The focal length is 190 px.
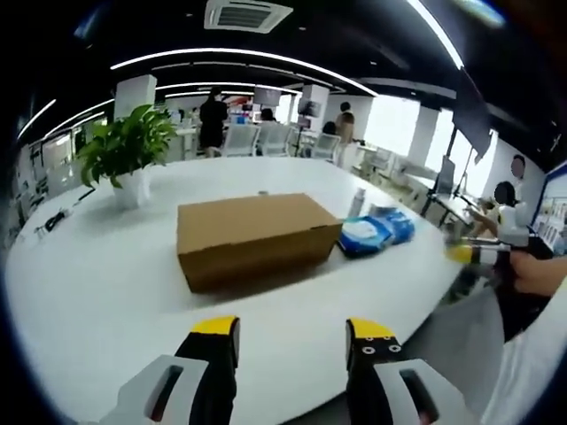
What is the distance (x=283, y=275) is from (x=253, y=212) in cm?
13.2

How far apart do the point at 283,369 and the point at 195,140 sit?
11.379ft

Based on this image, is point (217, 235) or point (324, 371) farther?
point (217, 235)

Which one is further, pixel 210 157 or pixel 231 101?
pixel 231 101

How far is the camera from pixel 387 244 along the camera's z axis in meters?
0.49

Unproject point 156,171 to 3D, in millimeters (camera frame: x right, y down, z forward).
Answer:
(-693, -295, 731)

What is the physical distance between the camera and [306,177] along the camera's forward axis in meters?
0.89

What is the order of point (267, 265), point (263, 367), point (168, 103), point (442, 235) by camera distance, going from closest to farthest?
point (263, 367) < point (267, 265) < point (442, 235) < point (168, 103)

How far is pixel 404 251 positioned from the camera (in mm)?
490

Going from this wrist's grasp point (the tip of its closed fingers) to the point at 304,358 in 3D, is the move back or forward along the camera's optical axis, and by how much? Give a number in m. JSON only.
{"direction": "forward", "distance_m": 0.096}

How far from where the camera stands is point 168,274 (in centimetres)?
29.3

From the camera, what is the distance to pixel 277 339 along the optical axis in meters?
0.24

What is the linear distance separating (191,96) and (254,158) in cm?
589.6

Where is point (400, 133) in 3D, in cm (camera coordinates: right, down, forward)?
(288.4, -258.9, 394.7)

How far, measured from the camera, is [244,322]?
25.6 cm

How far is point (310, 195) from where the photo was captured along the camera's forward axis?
0.71 metres

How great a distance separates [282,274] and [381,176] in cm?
510.5

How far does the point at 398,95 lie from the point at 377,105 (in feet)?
2.53

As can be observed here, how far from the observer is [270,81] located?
16.662 feet

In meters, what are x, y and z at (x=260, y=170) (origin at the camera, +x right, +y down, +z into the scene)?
(-0.161, -0.290, 0.879)

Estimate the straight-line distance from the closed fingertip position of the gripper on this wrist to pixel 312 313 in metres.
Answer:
0.19

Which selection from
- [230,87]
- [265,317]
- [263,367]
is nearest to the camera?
[263,367]

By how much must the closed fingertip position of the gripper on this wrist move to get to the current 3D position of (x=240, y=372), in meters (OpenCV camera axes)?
(-0.067, 0.138, 0.063)

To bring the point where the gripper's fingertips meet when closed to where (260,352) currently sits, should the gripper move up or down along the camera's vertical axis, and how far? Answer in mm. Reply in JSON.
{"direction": "down", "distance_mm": 123}

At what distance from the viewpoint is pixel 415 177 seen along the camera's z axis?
2056mm

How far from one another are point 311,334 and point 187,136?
11.932 feet
